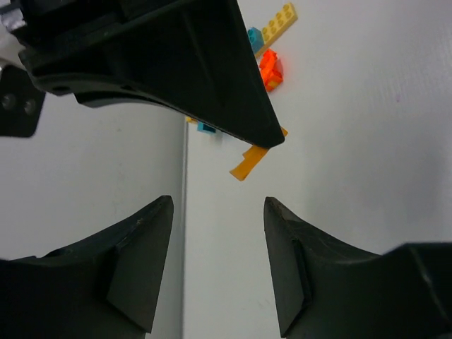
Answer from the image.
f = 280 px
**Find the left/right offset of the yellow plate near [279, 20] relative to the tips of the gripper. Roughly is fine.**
right: 0.09 m

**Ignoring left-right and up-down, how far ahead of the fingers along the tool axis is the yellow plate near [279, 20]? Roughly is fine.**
~0.37 m

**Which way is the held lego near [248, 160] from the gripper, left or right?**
right

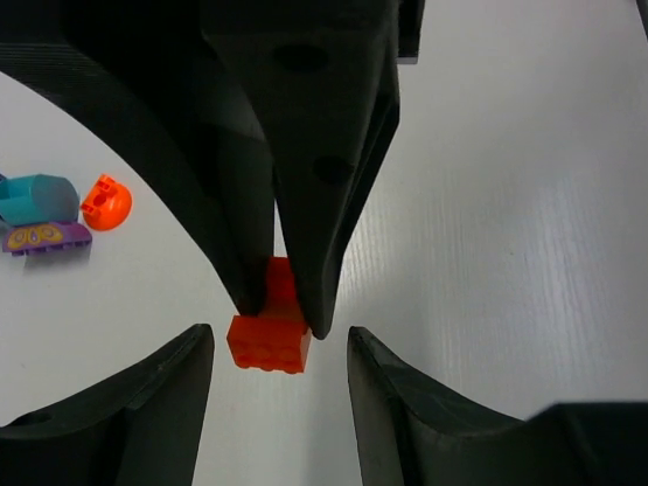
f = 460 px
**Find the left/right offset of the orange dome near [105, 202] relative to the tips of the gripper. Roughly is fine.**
left: 0.16 m

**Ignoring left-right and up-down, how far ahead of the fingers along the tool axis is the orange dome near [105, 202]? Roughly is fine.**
~0.22 m

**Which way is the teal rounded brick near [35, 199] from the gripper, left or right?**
left

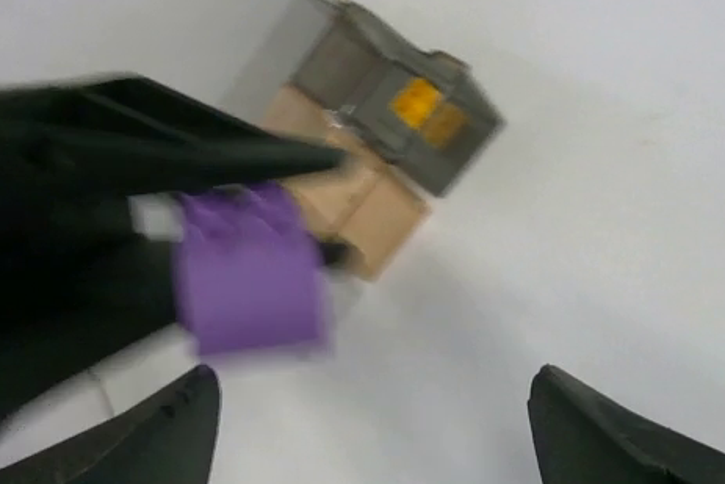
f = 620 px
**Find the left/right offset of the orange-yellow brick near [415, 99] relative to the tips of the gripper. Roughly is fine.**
right: 0.03 m

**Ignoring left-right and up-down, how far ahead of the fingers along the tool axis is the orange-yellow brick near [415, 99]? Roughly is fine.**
~0.33 m

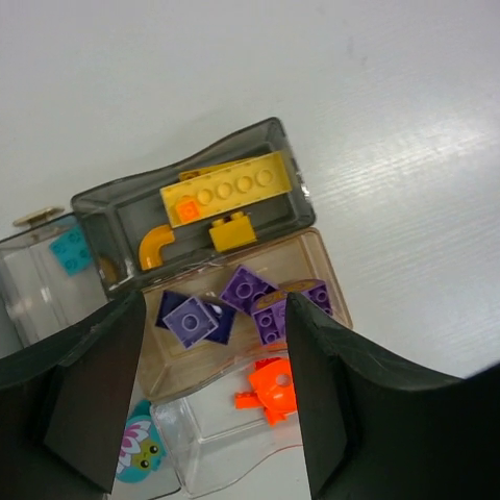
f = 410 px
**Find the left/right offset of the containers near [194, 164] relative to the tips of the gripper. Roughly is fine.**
left: 0.02 m

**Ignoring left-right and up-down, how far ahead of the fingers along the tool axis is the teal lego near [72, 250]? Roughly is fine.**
~0.13 m

